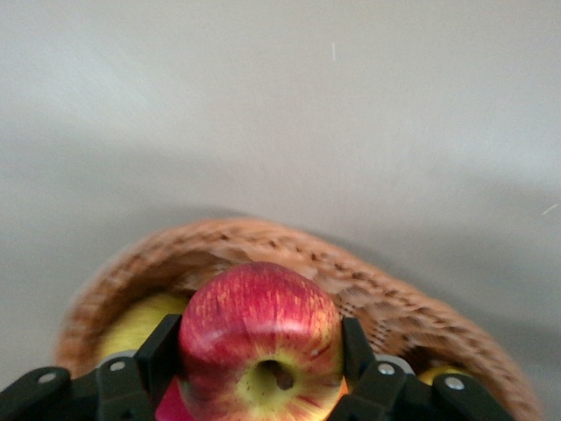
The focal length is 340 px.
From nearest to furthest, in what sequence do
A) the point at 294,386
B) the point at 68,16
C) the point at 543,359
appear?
1. the point at 294,386
2. the point at 68,16
3. the point at 543,359

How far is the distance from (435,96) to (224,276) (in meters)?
0.212

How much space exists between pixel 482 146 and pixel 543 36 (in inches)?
3.43

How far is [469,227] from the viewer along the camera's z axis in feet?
0.876

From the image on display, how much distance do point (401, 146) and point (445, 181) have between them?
45 millimetres

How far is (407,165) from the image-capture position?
26.2cm

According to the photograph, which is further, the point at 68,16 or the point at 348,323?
the point at 68,16

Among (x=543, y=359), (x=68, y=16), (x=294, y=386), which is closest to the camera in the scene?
(x=294, y=386)

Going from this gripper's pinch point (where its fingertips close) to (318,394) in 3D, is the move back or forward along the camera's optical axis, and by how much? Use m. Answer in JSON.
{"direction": "back", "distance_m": 0.032}

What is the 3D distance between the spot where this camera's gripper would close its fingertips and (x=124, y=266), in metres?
0.104

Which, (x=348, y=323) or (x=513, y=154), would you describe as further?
(x=513, y=154)

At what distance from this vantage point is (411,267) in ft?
0.894

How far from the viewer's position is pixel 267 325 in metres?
0.123

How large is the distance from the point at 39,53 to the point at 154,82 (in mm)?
91

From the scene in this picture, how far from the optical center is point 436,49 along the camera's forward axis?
25.0 centimetres

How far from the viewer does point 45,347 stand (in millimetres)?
292

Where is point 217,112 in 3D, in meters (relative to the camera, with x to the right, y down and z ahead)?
(-0.050, -0.078, 0.260)

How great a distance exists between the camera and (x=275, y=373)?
0.448 feet

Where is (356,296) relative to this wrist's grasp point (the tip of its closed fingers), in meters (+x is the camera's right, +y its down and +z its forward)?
(0.062, -0.003, 0.078)

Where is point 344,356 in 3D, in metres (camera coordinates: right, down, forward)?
(0.026, 0.060, 0.143)

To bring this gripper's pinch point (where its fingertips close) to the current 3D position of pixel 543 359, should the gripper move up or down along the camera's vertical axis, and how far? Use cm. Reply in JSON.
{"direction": "down", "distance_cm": 5.8}

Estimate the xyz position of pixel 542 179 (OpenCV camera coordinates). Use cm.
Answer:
(20.0, -2.7, 26.0)

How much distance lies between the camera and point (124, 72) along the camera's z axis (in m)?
0.258

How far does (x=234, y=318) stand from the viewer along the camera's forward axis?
124mm

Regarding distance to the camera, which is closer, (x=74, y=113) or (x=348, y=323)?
(x=348, y=323)

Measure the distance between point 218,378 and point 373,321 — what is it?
17.4 centimetres

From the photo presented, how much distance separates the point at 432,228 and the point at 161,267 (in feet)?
0.669
